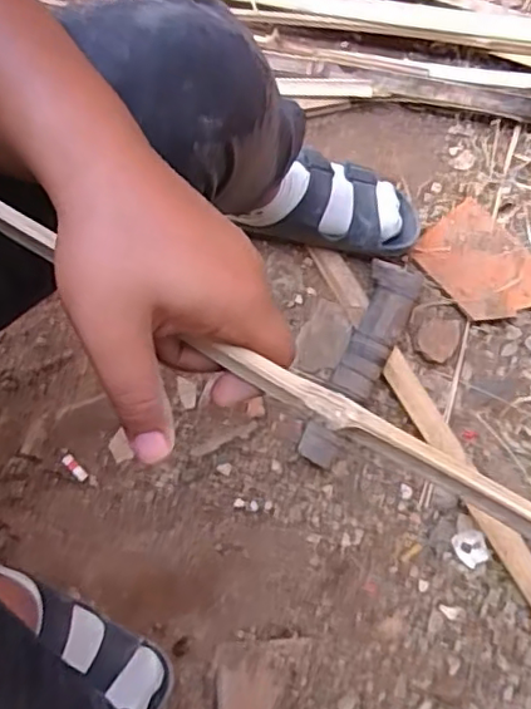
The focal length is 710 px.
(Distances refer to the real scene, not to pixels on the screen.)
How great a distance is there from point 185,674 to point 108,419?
10.40 inches

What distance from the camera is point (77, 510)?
771 millimetres

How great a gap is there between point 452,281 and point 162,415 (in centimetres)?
62.3

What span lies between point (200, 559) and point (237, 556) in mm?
40

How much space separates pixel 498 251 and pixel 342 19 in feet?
1.21

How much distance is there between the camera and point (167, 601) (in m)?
0.77

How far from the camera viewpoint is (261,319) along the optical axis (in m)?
0.31

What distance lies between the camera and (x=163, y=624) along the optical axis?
76.9 centimetres

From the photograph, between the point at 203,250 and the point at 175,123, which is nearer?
the point at 203,250

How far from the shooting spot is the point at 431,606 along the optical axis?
0.81 m

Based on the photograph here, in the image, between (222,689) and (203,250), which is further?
(222,689)

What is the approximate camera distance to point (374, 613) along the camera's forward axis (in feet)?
2.63

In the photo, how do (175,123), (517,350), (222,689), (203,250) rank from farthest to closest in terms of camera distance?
(517,350)
(222,689)
(175,123)
(203,250)

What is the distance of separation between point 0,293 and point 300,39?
2.044ft

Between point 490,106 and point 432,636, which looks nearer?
point 432,636

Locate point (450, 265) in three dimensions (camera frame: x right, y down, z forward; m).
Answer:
(0.222, -0.111, 0.861)

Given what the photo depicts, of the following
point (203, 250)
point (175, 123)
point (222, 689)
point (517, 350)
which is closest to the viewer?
point (203, 250)

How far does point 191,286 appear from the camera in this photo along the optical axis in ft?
0.96

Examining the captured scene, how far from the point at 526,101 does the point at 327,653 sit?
0.70m

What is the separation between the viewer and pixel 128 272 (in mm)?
286

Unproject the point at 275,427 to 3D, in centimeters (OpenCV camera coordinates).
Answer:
(1.0, 7.7, 81.8)

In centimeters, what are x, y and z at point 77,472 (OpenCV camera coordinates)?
(-20.2, 12.2, 77.2)

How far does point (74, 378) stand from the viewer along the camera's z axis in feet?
2.55
